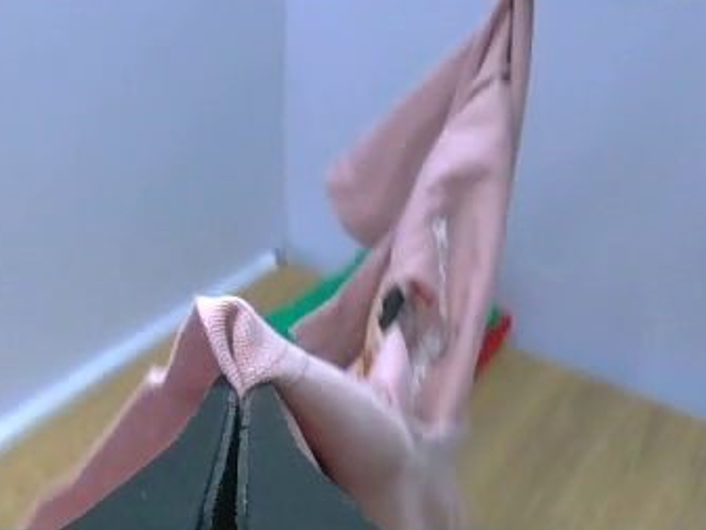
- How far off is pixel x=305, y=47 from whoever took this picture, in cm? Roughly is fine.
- Looks like 102 cm.
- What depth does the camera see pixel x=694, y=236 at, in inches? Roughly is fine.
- Maybe 33 in.
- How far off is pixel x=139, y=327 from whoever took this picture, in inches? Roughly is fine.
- Estimated at 38 in.
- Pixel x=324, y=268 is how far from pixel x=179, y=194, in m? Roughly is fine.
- Approximately 0.27 m.
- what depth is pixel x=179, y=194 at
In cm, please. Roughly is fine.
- I'd say 95 cm.
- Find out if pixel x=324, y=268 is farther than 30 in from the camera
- yes
